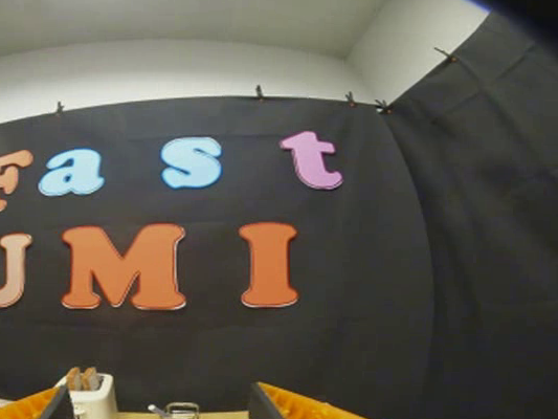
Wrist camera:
Distance from camera to the white toaster at pixel x=94, y=405: does it exceed 0.32 metres?
=> Yes
If you stretched a string from point x=293, y=207 straight to the white toaster at pixel x=94, y=405, how long would it be? I need it in m. Tell me briefly.
=> Somewhere around 0.813 metres.
Is point x=383, y=305 at less than 0.7 metres from the camera?
=> No
How distant is point x=248, y=53 from point x=211, y=267? I need it in m. Tell me briefly.
=> It's about 1.732 metres.
What is the direct line distance between point x=179, y=225 and point x=27, y=178? I need it in m. Tell me briefly.
=> Roughly 0.539 metres.
I want to know how far point x=179, y=225 is from the camera. I need it in m. Tell me briefly.
=> Depth: 0.947 metres.
